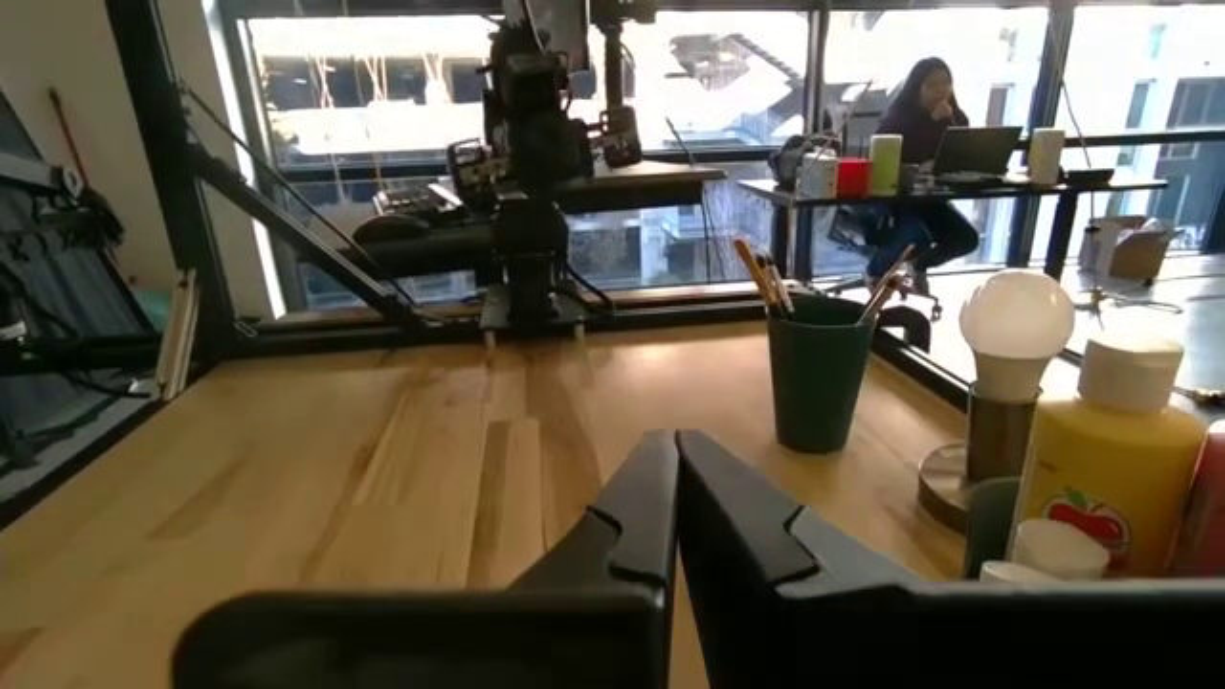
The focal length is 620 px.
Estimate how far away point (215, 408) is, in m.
0.587
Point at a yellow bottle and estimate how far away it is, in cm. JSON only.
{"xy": [1116, 441], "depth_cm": 21.2}
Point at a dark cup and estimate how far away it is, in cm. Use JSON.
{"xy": [818, 337], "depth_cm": 43.4}
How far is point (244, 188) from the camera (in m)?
0.656
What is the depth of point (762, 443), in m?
0.497
